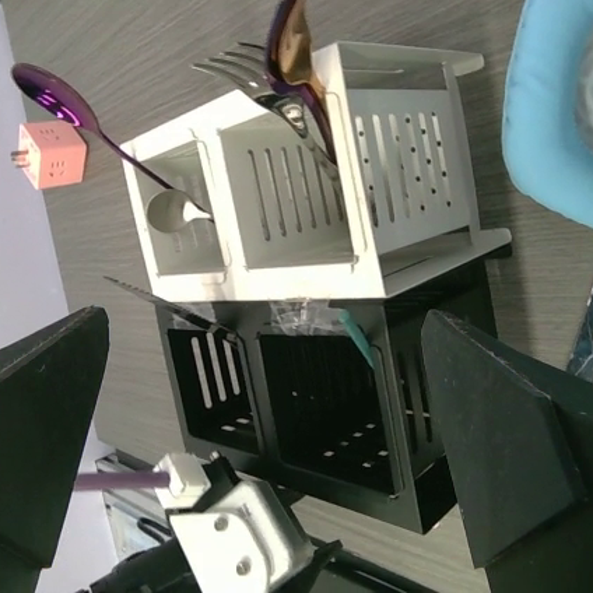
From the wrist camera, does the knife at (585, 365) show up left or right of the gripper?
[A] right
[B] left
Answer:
A
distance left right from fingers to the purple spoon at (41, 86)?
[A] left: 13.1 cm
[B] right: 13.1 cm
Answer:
A
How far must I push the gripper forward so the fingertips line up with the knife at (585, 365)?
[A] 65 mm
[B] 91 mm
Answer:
A
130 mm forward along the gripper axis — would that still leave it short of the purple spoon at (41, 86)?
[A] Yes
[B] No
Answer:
A
